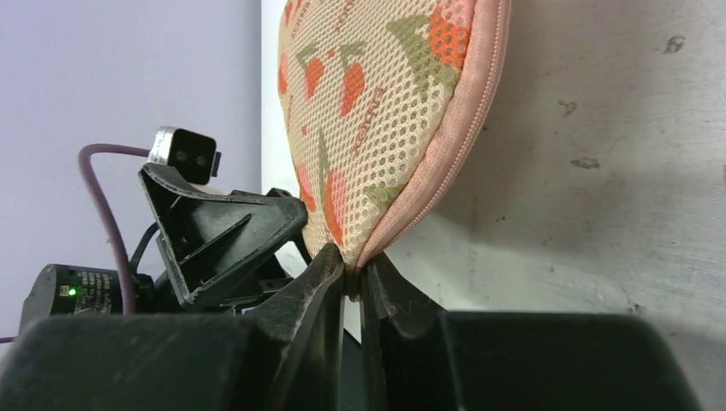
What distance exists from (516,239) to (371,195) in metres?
0.090

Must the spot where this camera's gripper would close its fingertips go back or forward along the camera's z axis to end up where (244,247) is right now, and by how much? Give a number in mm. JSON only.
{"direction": "forward", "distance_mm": 60}

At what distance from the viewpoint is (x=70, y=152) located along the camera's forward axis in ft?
1.900

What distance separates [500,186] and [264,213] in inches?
4.93

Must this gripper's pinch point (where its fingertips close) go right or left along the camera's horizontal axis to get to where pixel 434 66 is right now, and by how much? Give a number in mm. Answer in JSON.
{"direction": "right", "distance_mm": 24}

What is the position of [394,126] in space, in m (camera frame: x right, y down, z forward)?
(0.011, -0.025, 0.116)

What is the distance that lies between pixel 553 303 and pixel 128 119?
0.675 metres

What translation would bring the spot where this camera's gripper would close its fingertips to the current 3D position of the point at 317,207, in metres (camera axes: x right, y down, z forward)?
(-0.015, -0.017, 0.005)

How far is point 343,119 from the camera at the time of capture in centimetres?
14.1

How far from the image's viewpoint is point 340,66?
15.3 cm

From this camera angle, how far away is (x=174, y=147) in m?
0.292

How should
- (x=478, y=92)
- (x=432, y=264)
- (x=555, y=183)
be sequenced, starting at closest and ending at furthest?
(x=478, y=92)
(x=555, y=183)
(x=432, y=264)

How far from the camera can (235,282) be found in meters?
0.211

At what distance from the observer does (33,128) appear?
0.557 metres

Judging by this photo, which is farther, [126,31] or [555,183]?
[126,31]

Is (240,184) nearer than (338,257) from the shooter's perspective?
No

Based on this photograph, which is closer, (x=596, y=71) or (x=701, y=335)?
(x=701, y=335)

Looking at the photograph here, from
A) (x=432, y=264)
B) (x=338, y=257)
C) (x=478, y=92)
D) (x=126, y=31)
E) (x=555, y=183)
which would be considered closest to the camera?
(x=478, y=92)

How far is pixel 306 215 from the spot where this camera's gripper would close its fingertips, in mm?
54

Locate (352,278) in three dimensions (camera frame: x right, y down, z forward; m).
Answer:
(-0.003, 0.025, 0.125)

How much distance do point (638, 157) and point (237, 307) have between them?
0.229 metres

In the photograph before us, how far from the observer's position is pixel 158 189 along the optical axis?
0.771ft

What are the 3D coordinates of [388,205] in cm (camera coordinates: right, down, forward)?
(0.9, 0.0, 11.4)

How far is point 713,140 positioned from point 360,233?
0.108 meters

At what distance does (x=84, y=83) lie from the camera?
578mm

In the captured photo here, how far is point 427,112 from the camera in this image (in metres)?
0.105

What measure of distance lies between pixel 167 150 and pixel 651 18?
0.985ft
